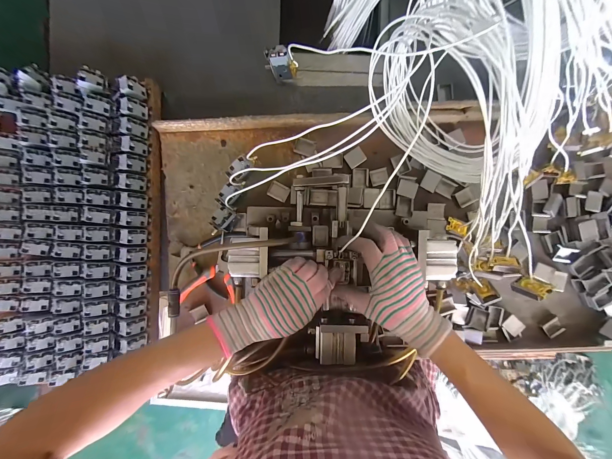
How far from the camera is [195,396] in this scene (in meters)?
1.252

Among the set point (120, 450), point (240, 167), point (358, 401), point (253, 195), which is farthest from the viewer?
point (120, 450)

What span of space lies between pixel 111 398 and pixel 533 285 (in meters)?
0.501

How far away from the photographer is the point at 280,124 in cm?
41.2

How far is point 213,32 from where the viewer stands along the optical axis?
0.425 meters

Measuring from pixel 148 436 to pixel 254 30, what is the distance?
179.8 cm

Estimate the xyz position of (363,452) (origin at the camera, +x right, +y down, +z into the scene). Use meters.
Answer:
(0.051, 0.198, 0.228)

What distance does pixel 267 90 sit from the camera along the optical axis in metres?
0.490

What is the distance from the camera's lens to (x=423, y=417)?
0.356m

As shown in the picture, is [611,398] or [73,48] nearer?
[73,48]

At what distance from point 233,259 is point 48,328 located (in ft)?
1.078

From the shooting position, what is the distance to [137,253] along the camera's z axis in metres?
0.399

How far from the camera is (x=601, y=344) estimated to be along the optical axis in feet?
1.371

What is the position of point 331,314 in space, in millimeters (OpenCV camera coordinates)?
(41, 136, 410)

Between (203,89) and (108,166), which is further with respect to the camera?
(203,89)

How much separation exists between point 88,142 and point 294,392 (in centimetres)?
46.3

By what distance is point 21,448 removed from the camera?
23.0 centimetres

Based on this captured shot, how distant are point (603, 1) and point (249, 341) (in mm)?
543

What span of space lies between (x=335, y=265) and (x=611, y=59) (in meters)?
0.422

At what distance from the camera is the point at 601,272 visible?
0.427 meters

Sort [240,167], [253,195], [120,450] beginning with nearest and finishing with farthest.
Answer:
[240,167] → [253,195] → [120,450]

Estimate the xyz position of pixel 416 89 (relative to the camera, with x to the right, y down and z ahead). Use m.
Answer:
(0.166, -0.211, 0.388)
